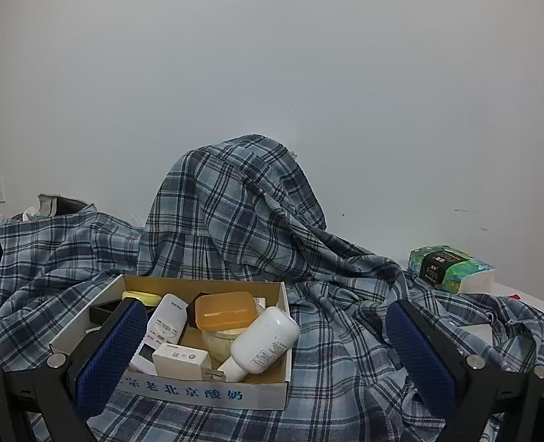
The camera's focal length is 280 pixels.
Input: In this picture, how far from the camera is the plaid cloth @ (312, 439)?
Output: Roughly 6.9 inches
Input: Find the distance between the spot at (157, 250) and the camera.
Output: Roughly 16.2 inches
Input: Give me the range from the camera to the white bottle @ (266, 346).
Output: Roughly 8.7 inches
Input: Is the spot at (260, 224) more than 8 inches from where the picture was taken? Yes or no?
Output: Yes
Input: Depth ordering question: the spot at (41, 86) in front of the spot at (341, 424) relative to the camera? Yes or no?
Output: No
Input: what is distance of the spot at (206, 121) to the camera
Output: Roughly 20.2 inches
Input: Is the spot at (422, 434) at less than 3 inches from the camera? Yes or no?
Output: No
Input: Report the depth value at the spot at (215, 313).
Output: Roughly 10.0 inches
